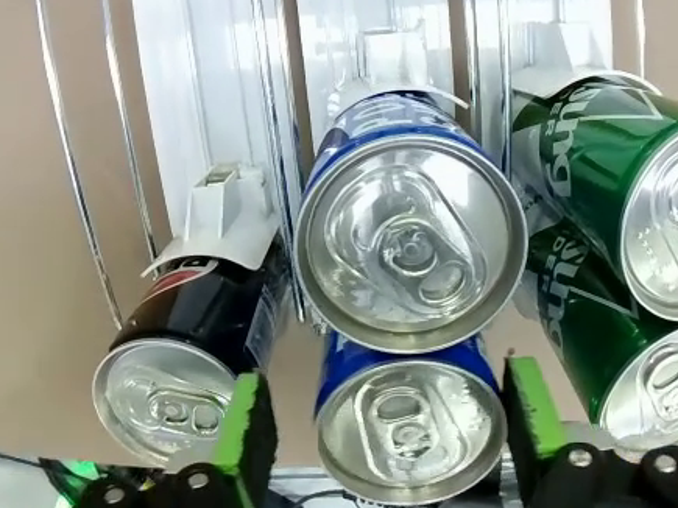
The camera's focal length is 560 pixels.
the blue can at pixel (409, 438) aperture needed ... 5.0 centimetres
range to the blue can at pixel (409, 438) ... 14.4 centimetres
